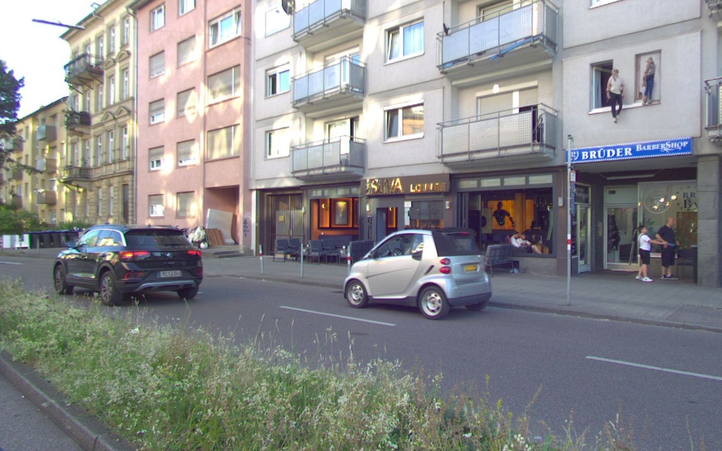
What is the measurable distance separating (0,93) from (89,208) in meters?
12.6

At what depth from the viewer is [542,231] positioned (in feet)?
56.8

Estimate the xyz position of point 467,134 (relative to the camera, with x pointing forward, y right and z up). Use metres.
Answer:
(14.62, 3.23, 2.67)

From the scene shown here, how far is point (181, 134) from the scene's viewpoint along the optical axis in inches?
1151

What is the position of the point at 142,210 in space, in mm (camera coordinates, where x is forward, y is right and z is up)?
(32669, -14011, 930)

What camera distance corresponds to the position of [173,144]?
97.7ft

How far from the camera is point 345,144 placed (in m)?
20.6

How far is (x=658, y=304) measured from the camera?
29.9 ft

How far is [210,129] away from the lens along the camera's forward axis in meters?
26.3

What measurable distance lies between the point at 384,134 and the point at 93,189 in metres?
29.4

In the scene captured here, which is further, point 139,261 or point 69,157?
point 69,157

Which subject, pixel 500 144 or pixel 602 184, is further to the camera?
pixel 602 184

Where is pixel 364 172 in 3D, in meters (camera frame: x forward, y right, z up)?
(18.69, 0.15, 1.95)

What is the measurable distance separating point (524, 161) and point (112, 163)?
3051 cm

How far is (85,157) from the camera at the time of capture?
133 ft

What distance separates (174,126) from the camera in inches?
1173

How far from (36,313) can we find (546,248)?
15.2 metres

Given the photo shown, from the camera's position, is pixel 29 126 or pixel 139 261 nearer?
pixel 139 261

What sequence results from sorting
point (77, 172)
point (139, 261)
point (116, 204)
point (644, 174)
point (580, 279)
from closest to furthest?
point (139, 261)
point (580, 279)
point (644, 174)
point (116, 204)
point (77, 172)

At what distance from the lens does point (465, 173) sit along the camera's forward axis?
15707mm

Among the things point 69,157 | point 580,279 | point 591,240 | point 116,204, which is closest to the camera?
point 580,279

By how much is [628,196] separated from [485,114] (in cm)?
529

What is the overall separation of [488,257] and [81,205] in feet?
132
